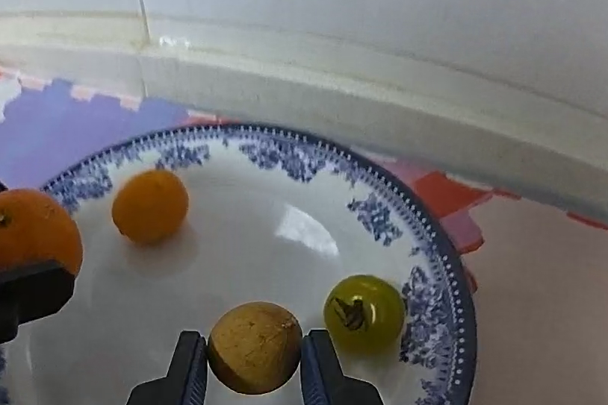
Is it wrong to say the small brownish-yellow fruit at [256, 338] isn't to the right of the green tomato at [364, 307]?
No.
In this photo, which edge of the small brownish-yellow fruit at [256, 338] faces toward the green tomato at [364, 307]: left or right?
Right.
